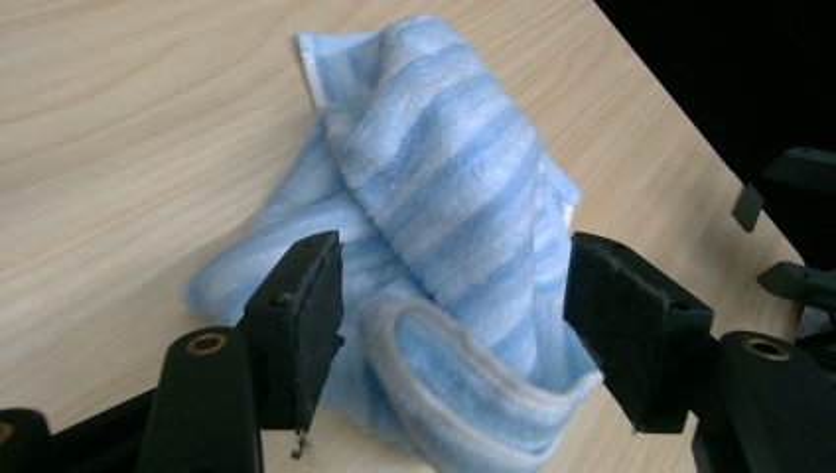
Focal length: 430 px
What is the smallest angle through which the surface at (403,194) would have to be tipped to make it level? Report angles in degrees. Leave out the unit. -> 61
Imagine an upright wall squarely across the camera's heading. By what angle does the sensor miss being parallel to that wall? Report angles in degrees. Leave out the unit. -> 59
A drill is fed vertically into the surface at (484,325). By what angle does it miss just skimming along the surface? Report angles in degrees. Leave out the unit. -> 67
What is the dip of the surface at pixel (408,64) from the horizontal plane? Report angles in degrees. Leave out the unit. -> 38
